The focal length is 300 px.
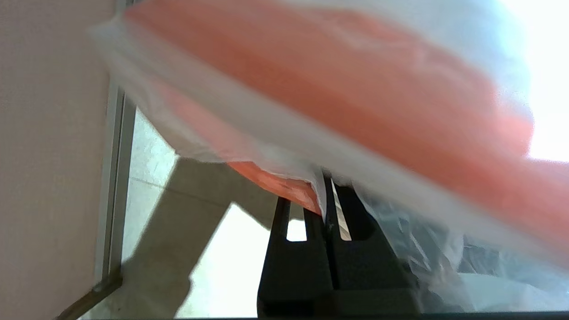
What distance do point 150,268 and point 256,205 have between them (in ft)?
0.662

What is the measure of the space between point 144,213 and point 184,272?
0.107 metres

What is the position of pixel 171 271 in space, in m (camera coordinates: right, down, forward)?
(-0.172, 0.170, 0.447)

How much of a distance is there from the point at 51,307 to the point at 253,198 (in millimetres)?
284

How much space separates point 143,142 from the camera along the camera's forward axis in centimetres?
42.3

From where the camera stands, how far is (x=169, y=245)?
0.440 m

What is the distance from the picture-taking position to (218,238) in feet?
1.394

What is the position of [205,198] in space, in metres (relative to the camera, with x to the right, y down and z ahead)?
(-0.113, 0.055, 0.419)

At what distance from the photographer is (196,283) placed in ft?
1.452

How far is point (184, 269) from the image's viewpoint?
442 millimetres

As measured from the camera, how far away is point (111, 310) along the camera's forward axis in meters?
0.480

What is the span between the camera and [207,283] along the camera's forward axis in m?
0.440

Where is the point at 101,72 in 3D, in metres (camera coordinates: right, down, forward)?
(-0.227, -0.109, 0.367)

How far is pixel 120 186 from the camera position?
16.80 inches

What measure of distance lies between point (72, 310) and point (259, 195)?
29.2 cm

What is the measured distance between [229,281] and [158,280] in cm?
11.5

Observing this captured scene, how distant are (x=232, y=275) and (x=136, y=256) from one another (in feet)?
0.514

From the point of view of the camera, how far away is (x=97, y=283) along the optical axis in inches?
16.86
